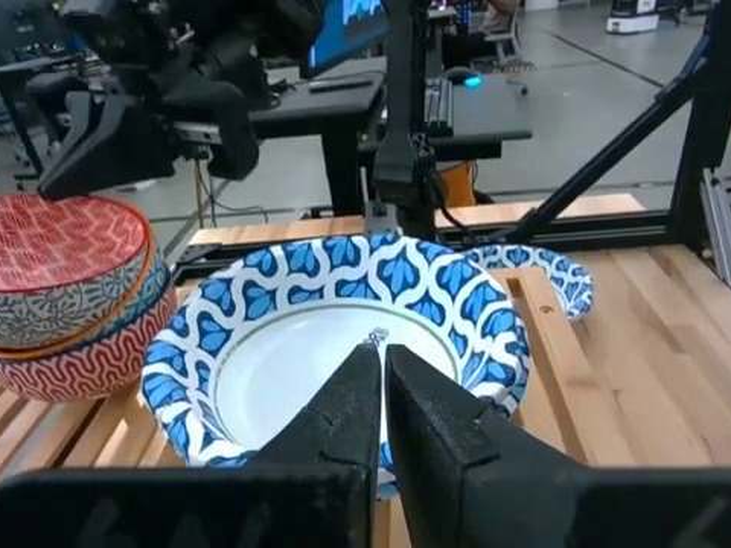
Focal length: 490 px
Q1. Is pixel 582,379 farther from the camera than pixel 715,318? Return a boolean.
A1. false

Q2. Is pixel 165,145 further away from the camera than pixel 512,253? Return a boolean.
A2. false

Q3. How far off is pixel 705,387 from whoever took this picture, in m? Leave out the unit.
A3. 0.488

Q4. Checking: how far is pixel 705,422 from my camera right now, in m? Leave out the unit.
A4. 0.452

Q5. Pixel 390,311 is how far from the camera, in m? Leave out the unit.
A5. 0.304

Q6. I need the actual distance from pixel 512,253 to pixel 705,422, not the on-screen one. [m] Leave out the unit.
A6. 0.289

